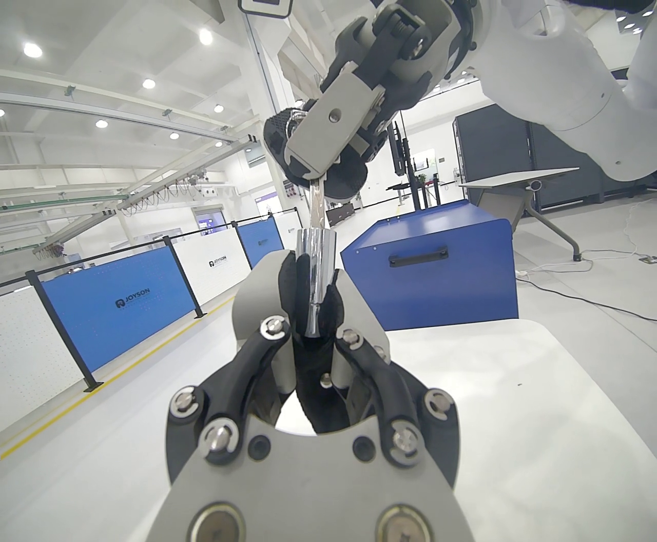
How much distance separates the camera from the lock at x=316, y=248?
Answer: 4.5 inches
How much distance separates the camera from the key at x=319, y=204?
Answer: 4.9 inches
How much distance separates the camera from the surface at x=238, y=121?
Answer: 214.6 inches
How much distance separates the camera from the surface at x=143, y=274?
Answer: 113.1 inches
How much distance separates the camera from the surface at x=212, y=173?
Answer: 247.1 inches
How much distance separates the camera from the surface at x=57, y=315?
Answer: 83.6 inches
